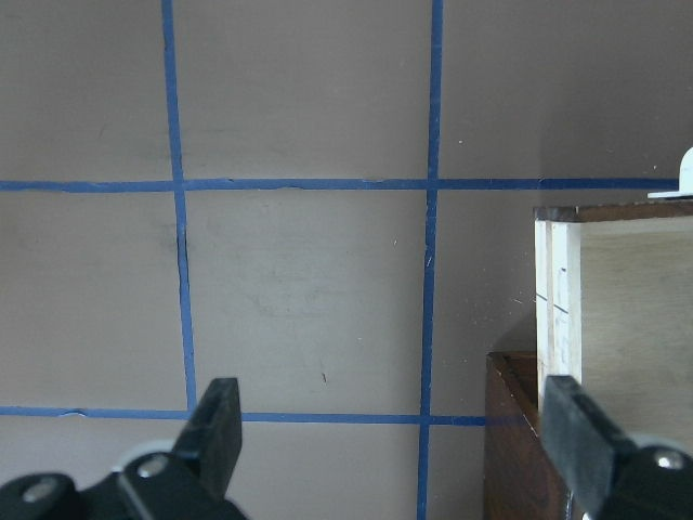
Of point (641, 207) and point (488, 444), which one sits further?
point (488, 444)

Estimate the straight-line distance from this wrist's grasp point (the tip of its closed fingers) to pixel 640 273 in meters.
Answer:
0.271

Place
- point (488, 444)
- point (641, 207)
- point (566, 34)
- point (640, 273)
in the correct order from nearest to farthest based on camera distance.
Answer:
1. point (641, 207)
2. point (640, 273)
3. point (566, 34)
4. point (488, 444)

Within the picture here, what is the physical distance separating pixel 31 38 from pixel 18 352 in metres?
0.305

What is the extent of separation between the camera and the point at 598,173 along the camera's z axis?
0.459 m

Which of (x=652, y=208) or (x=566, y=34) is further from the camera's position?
(x=566, y=34)

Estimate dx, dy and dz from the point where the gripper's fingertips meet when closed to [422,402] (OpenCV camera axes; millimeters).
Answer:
(56, 105, 346)

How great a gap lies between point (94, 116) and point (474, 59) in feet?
1.147

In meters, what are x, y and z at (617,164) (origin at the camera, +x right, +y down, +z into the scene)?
(0.238, -0.086, 0.457)

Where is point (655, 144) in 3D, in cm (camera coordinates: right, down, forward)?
(27.0, -10.2, 45.3)

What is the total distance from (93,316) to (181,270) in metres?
0.104

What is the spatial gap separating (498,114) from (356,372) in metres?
0.278

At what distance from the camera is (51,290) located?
1.639 feet

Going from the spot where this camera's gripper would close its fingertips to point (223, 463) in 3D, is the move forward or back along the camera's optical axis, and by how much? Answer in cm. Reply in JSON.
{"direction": "back", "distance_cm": 3.4}

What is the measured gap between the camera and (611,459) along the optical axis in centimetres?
10.5

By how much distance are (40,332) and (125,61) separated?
28.0 centimetres

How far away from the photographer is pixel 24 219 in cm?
48.7

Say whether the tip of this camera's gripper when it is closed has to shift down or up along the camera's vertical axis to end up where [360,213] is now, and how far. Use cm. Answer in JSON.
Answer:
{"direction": "up", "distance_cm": 8.1}

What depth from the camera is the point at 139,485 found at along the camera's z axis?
9.2cm

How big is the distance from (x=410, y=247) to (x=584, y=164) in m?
0.173

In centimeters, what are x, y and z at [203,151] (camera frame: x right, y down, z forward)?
(-14.1, -10.0, 46.9)

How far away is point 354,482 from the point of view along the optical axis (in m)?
0.525

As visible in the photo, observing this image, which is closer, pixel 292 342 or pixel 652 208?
pixel 652 208

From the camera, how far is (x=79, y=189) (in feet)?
1.575

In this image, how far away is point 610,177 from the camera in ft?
1.507

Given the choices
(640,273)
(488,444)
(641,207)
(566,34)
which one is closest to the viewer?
(641,207)

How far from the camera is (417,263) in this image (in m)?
0.481
